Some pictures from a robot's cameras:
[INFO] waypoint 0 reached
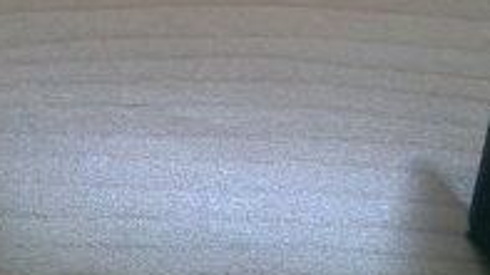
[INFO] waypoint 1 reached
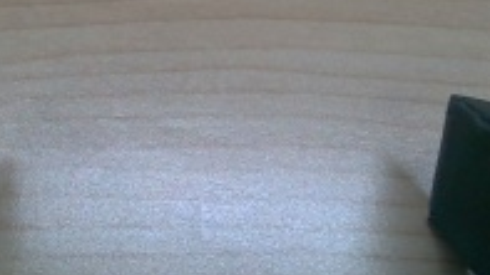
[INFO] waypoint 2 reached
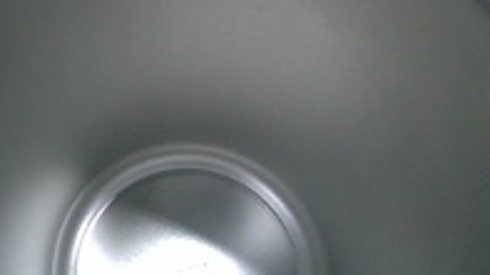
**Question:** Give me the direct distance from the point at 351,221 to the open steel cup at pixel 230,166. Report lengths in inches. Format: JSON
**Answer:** {"answer_in": 1.1}

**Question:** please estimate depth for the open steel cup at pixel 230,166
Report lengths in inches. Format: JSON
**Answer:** {"answer_in": 4.8}

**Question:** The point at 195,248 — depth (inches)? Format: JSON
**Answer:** {"answer_in": 4.5}

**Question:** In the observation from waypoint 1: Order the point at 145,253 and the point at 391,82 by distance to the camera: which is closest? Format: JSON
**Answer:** {"answer": "point at 145,253"}

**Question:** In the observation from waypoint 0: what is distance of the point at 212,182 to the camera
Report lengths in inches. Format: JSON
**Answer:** {"answer_in": 4.1}

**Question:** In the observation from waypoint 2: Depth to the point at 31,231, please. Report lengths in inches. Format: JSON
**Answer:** {"answer_in": 3.7}

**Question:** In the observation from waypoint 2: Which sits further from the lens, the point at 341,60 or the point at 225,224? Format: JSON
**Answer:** {"answer": "point at 225,224"}

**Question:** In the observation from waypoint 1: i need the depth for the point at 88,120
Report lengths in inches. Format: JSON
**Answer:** {"answer_in": 4.2}

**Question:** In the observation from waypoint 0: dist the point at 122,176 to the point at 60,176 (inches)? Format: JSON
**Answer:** {"answer_in": 0.5}

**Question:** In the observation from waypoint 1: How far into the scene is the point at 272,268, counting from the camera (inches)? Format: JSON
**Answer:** {"answer_in": 4.0}

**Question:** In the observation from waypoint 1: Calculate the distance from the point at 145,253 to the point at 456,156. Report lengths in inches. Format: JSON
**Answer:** {"answer_in": 2.1}

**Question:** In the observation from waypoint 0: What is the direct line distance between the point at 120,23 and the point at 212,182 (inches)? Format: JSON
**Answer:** {"answer_in": 1.6}

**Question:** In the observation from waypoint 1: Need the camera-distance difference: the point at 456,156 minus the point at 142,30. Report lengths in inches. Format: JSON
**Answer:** {"answer_in": -1.1}

